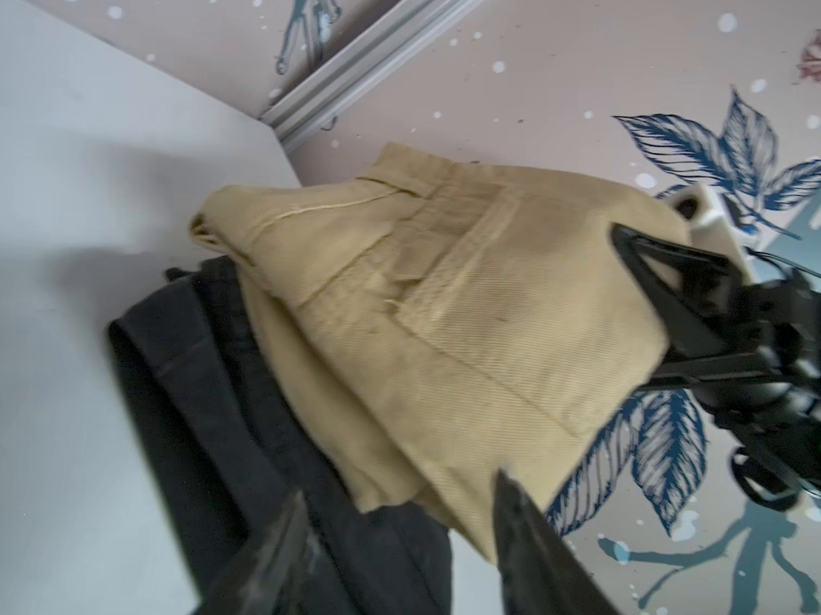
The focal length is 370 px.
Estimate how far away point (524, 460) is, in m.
0.163
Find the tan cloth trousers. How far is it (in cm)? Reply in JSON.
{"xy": [459, 328], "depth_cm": 17.2}
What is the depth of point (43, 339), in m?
0.146
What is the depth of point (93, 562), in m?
0.128
